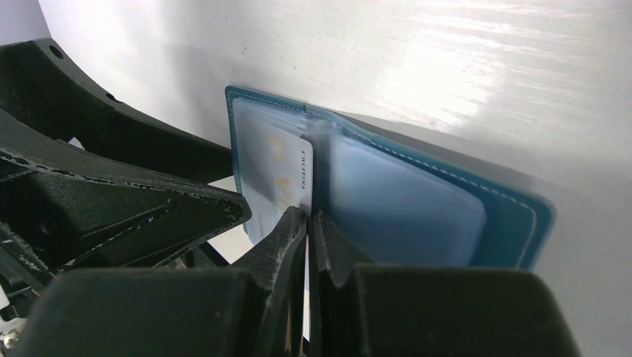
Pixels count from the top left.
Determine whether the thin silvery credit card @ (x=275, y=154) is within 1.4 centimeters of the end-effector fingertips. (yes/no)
no
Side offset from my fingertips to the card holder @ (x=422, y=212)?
Maybe 4 centimeters to the right.
